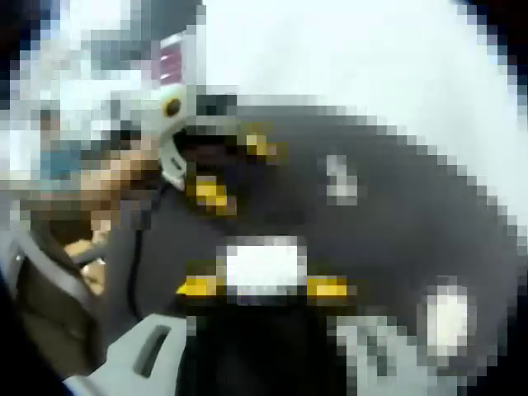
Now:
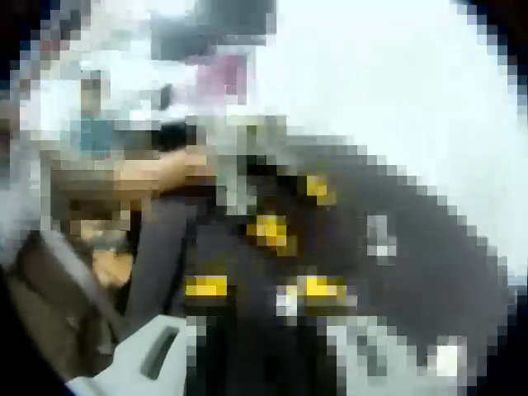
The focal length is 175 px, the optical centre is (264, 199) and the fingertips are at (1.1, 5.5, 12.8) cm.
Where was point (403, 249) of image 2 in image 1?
[366, 187]
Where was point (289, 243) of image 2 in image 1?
[229, 203]
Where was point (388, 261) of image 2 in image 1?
[350, 201]
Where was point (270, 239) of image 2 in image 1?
[209, 199]
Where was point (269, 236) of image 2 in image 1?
[208, 196]
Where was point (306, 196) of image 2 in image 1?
[250, 157]
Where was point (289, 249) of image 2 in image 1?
[230, 208]
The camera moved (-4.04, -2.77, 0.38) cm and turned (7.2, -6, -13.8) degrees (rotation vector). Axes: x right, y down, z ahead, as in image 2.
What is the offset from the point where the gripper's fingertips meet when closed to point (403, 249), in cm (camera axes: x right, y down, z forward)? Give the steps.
Same point in image 1: (366, 187)
Lens distortion: too large to triangulate
Depth by eye ~ 18.7 cm
Right of the camera ~ 20.3 cm
Down from the camera ~ 7.4 cm
Offset = (right, down, depth) - fingertips = (20.3, 7.4, 18.7) - (1.1, 5.5, 12.8) = (19.2, 1.9, 5.9) cm
Would closing now pinch that exact spot? no
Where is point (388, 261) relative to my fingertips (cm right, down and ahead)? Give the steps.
Same point in image 1: (350, 201)
Lens distortion: too large to triangulate
Depth by eye ~ 17.2 cm
Right of the camera ~ 16.0 cm
Down from the camera ~ 8.1 cm
Offset = (right, down, depth) - fingertips = (16.0, 8.1, 17.2) - (1.1, 5.5, 12.8) = (14.9, 2.6, 4.4) cm
Would closing now pinch that exact spot? no
